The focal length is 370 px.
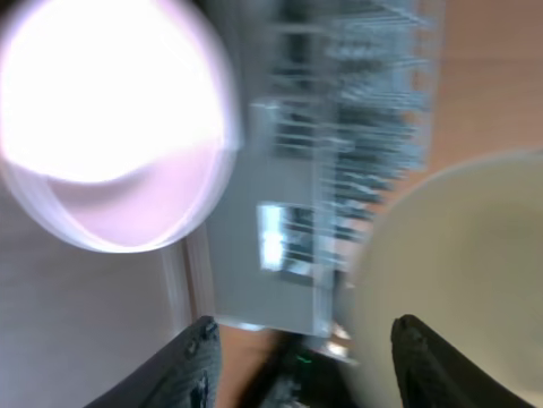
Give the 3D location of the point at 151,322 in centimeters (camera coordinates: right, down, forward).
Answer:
(-8.1, 8.0, 25.7)

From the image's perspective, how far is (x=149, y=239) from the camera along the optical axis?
0.610 ft

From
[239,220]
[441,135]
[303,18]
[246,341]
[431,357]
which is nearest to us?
[431,357]

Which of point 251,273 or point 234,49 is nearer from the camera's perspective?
point 234,49

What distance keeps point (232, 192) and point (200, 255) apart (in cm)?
5.9

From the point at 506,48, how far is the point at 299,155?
2.156 ft

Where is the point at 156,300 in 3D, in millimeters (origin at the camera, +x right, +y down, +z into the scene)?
(-78, 66, 259)

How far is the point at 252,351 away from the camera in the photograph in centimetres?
39.7

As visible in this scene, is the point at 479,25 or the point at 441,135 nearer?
the point at 479,25

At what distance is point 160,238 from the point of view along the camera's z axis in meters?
0.190

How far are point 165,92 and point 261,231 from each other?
11.5 cm

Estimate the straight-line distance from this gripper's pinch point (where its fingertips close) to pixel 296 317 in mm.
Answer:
201

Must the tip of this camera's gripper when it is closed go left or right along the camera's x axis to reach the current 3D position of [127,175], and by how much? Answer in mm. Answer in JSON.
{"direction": "left", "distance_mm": 89}

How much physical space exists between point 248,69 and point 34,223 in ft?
0.474

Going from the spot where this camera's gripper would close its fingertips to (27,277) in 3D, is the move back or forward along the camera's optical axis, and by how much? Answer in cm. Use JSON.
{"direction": "forward", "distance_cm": 8.8}

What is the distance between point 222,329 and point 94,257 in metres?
0.161

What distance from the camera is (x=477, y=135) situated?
0.741m

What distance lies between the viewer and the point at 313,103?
0.731 ft

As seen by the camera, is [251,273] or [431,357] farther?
[251,273]

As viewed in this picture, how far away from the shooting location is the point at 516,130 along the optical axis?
70.0 cm

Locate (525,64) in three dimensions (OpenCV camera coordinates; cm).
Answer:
(48.2, -26.6, 65.3)

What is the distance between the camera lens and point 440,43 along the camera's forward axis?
714 millimetres

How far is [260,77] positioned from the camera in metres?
0.232

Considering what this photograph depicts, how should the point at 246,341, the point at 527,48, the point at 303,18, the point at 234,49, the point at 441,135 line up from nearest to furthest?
the point at 303,18 → the point at 234,49 → the point at 246,341 → the point at 527,48 → the point at 441,135

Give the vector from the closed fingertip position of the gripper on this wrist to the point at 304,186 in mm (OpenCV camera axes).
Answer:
(15, -46, 149)

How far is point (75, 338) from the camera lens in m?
0.209

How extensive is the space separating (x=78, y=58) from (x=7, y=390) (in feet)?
0.522
